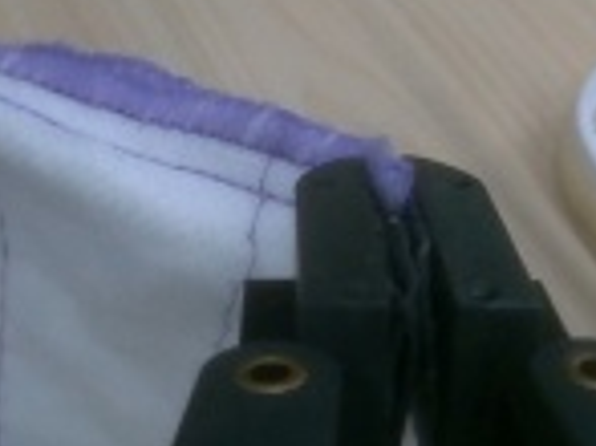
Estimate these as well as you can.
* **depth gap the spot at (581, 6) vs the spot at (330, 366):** 10.0 inches.
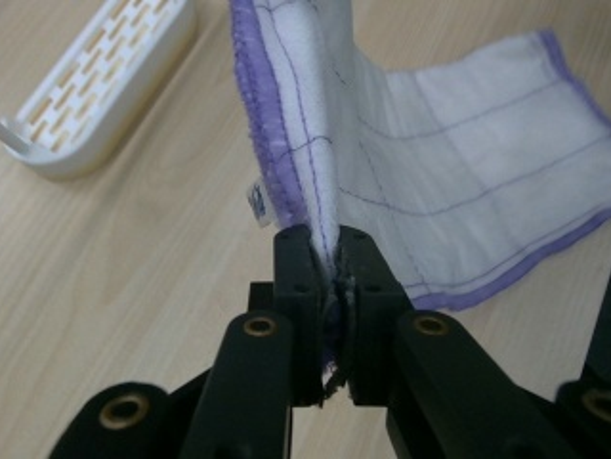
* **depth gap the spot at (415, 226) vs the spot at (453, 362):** 6.9 inches.
